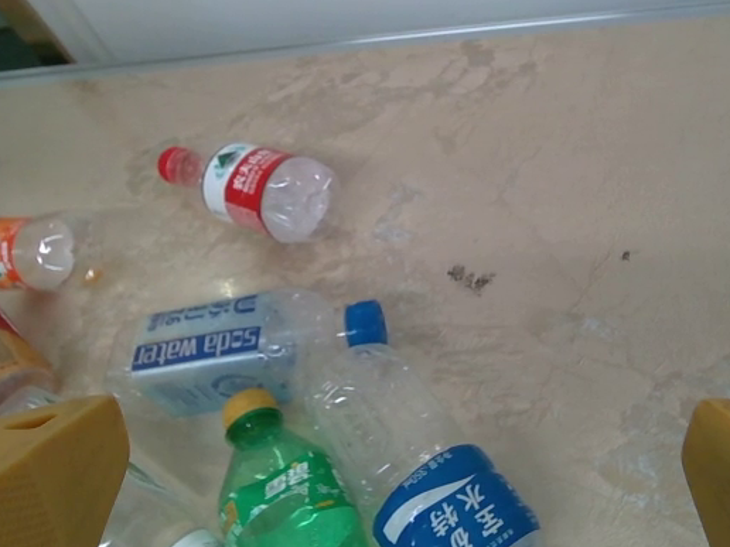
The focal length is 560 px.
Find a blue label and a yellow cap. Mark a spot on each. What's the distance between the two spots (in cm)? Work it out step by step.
Blue label: pixel (228, 342), depth ≈ 31.0 cm
Yellow cap: pixel (253, 399), depth ≈ 31.0 cm
Offset across the image ≈ 3.5 cm
Depth offset = 31.0 - 31.0 = 0.0 cm
Distance = √(offset across the image² + depth offset²) = √(3.5² + 0.0²) = 3.5 cm
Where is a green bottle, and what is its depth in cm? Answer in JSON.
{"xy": [287, 515], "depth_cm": 24.8}
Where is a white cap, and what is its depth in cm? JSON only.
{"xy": [194, 544], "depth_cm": 25.8}
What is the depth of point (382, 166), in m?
0.45
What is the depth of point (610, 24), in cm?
50.3
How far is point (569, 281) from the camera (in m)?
0.35
